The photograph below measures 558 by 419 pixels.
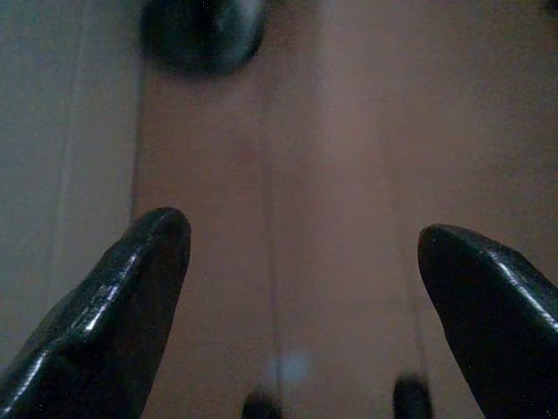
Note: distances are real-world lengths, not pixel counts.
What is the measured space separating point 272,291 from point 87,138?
416mm

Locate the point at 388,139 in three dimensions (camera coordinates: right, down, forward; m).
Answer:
(0.241, -0.159, 0.809)

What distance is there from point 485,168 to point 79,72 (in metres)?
0.821

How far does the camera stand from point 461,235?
83 mm

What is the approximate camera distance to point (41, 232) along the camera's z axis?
41.7cm

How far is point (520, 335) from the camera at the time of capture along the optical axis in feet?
0.206

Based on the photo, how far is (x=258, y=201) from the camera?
75.8 cm

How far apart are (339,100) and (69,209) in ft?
1.985

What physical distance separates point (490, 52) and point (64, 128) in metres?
0.951

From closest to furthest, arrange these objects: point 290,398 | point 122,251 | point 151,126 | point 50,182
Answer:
point 122,251, point 50,182, point 290,398, point 151,126

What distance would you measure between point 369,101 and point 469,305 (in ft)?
2.677

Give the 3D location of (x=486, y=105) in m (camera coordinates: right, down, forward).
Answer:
(0.486, -0.248, 0.843)

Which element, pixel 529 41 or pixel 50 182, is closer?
pixel 50 182

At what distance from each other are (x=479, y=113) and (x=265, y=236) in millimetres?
586

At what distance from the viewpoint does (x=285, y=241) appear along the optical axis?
28.71 inches

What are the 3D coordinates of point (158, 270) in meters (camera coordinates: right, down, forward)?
(-0.026, 0.013, 0.075)

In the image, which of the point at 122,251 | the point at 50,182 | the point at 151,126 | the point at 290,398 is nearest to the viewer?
the point at 122,251

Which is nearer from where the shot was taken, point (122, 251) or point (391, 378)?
point (122, 251)

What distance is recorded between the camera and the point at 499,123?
2.737ft

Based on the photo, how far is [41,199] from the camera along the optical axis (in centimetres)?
42.0

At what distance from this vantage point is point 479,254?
75mm

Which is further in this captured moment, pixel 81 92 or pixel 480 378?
pixel 81 92

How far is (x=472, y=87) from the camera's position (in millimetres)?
851
